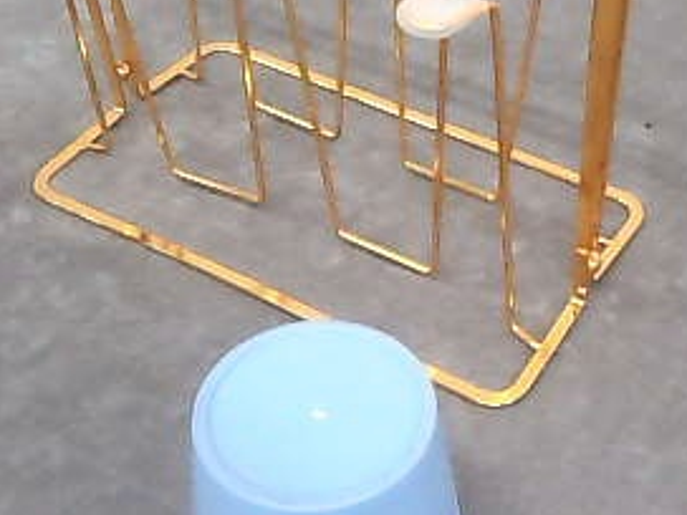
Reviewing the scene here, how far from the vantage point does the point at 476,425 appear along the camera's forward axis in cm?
38.9

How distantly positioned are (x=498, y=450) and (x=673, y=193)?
15.4cm

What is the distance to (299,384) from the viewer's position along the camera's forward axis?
0.888 ft

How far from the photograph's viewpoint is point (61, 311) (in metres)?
0.438

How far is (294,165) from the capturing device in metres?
0.493

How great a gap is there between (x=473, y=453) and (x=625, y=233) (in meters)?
0.124

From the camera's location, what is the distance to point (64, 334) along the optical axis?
0.430 metres

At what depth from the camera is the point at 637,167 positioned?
0.481m

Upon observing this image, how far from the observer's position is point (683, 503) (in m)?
0.360

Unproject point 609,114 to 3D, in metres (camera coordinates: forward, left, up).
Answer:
(0.365, -0.086, 0.046)

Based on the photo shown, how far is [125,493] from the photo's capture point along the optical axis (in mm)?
378

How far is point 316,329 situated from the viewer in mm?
283

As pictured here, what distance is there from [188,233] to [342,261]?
0.210 feet

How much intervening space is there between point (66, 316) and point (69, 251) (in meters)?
0.035

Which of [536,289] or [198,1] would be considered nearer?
[536,289]

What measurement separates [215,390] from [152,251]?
7.75 inches

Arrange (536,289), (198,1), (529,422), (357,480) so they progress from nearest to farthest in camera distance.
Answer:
(357,480) → (529,422) → (536,289) → (198,1)

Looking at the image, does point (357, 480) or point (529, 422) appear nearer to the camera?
point (357, 480)

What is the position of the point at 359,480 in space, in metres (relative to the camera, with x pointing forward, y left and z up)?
(0.251, -0.004, -0.049)

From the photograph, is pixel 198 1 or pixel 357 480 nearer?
pixel 357 480

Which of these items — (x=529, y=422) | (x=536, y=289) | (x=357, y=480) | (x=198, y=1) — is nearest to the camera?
(x=357, y=480)

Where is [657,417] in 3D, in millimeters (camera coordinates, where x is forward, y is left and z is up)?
(385, -109, -56)

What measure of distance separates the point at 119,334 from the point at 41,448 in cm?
5.4
